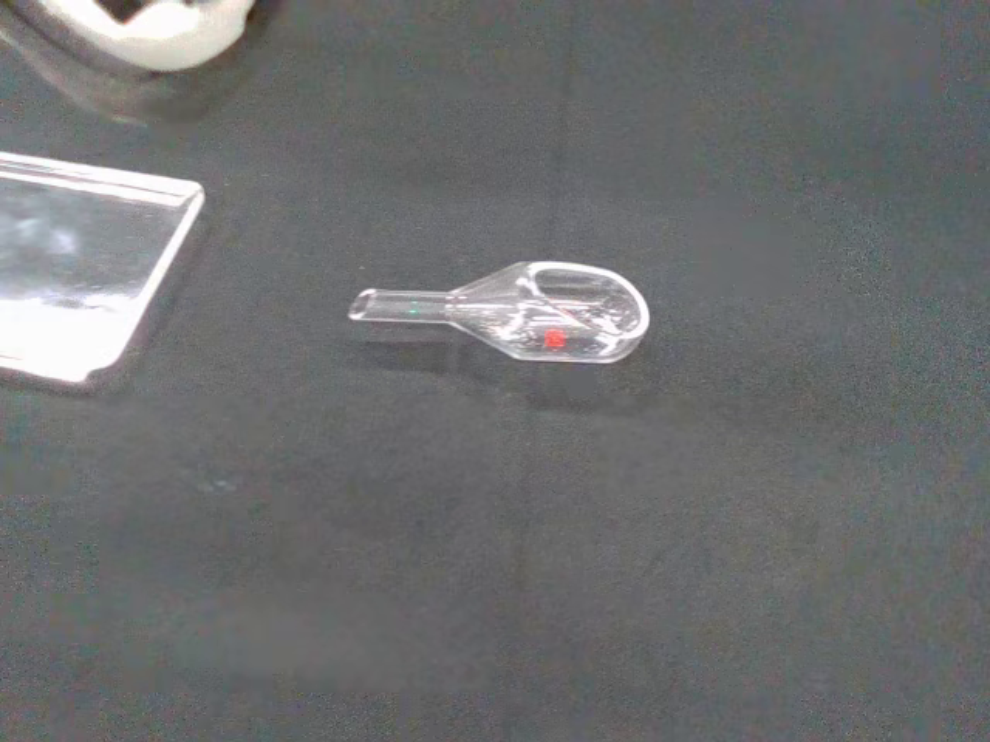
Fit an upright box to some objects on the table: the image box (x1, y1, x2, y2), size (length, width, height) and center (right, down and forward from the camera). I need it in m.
1. clear glass weighing funnel: [350, 261, 650, 363]; [0.108, 0.031, 0.022]; [0.002, -0.022, 0.347] m

